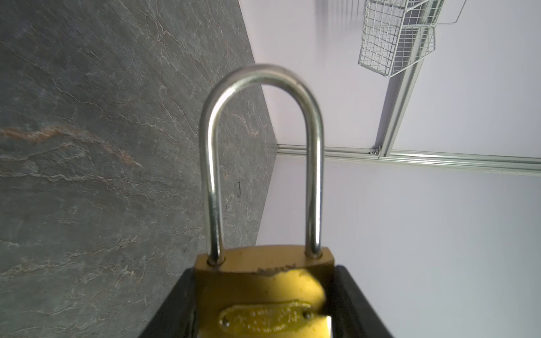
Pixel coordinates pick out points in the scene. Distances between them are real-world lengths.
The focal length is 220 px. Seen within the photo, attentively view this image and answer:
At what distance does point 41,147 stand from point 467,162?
1.000m

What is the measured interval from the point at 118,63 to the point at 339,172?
2.470 feet

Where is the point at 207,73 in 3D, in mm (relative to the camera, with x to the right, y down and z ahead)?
(-112, -159, 373)

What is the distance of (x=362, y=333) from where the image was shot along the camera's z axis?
66mm

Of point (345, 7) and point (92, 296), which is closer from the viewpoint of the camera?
point (92, 296)

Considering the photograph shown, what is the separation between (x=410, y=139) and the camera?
0.736 meters

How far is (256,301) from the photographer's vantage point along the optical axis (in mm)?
84

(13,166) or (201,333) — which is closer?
(201,333)

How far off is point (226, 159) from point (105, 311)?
0.969 ft

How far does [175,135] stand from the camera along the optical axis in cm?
31.1

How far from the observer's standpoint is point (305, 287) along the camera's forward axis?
0.084 metres

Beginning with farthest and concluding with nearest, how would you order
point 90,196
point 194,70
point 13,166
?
point 194,70 > point 90,196 > point 13,166

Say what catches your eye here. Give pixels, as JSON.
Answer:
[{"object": "brass padlock", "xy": [265, 289]}, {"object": "steel shackle", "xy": [261, 75]}]

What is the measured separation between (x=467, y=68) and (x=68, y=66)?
725 millimetres

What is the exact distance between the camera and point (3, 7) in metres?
0.138

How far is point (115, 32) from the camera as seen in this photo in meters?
0.213

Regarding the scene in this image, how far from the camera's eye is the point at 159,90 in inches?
10.79

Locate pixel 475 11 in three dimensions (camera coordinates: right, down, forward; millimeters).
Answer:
(390, -283, 422)
